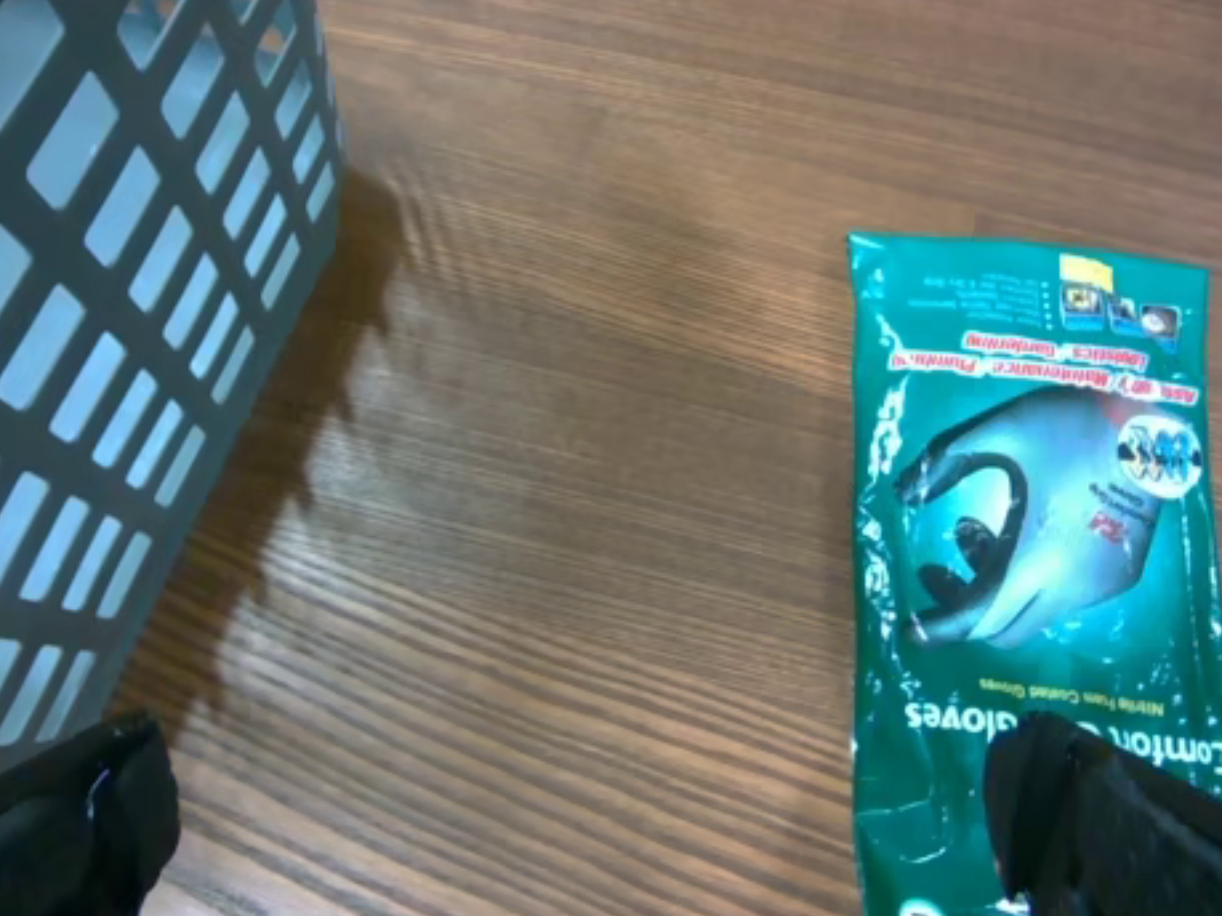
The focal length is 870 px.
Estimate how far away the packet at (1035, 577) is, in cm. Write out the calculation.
True size ≈ 12.5 cm
Opposite edges: (861, 582), (1218, 572)
Size in pixels = √((1218 - 861)² + (582 - 572)²) = 357 px
Depth = focal length · true size / size in pixels = 870 · 12.5 / 357 = 30.5 cm
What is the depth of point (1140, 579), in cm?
29.6
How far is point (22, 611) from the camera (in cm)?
21.1
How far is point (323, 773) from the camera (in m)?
0.289
